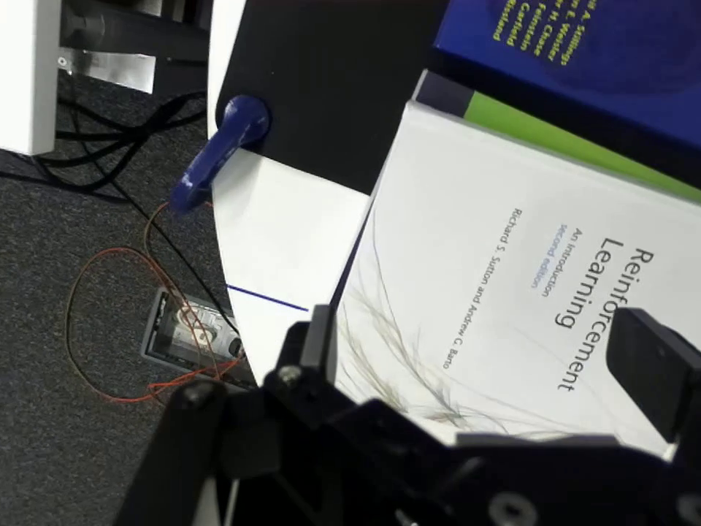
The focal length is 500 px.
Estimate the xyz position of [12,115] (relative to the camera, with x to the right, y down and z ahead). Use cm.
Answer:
(-21.2, -9.2, 32.4)

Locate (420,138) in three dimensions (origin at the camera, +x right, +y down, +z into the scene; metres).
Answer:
(0.037, -0.065, 0.260)

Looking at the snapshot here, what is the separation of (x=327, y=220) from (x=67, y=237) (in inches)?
41.20

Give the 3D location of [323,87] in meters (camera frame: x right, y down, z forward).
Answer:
(-0.017, -0.116, 0.331)

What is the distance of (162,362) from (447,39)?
3.938ft

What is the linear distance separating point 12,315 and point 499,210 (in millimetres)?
1373

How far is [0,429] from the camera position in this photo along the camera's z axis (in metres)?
1.413

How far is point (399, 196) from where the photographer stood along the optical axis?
272mm

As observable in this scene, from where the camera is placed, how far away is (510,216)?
0.271 metres

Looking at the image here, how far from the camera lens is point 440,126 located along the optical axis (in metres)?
0.257

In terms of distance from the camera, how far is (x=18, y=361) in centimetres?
132.8

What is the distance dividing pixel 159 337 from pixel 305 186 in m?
1.054

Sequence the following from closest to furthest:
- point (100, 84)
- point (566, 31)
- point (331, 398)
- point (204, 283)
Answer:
point (331, 398), point (566, 31), point (100, 84), point (204, 283)

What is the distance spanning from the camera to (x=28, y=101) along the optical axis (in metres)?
0.320

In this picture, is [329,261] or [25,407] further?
[25,407]

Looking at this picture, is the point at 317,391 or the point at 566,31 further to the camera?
the point at 566,31

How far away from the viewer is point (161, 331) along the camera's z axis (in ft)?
4.173

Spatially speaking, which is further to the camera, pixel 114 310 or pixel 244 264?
pixel 114 310

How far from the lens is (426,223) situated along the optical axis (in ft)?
0.906

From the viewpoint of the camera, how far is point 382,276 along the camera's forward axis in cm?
29.0

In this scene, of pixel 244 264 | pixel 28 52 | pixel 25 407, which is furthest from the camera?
pixel 25 407

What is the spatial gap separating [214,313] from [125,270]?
227 mm

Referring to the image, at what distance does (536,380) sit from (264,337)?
20.9 centimetres
